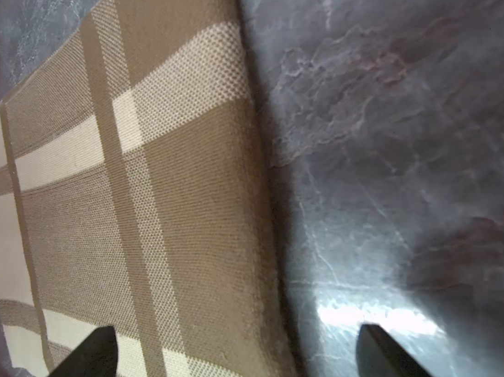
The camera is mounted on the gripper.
Side offset from my fingertips to the beige knit cloth at (120, 169), in cm?
Left 7.3cm
Robot self-check: advance 8.8cm in gripper direction; still short of the beige knit cloth at (120, 169)? Reply YES or NO.
YES
